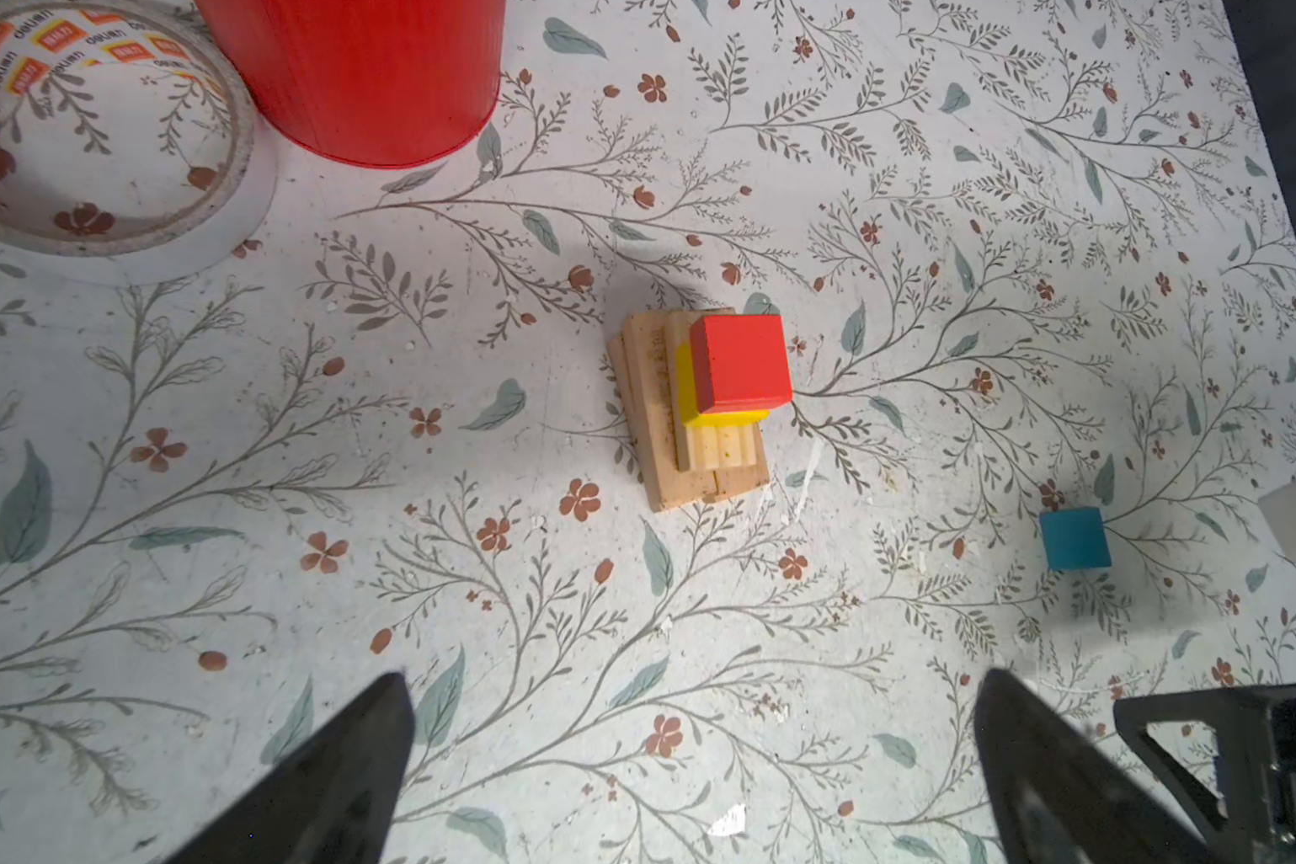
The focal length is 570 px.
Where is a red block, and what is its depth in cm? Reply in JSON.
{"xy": [739, 364], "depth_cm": 19.4}
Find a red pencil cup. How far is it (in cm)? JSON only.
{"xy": [348, 6], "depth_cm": 16.9}
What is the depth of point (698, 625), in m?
0.249
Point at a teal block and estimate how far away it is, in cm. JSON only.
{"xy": [1076, 538], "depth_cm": 32.2}
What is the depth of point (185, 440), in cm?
19.8
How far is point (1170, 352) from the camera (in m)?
0.411
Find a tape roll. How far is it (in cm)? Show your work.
Pixel: (76, 128)
Edge pixels: (29, 251), (153, 7)
Size in the image = √((153 − 29)² + (251 − 7)²) = 274 px
Actual size ≈ 9.0 cm
Distance = focal length × actual size ÷ size in the image = 570 × 9.0 ÷ 274 = 18.7 cm
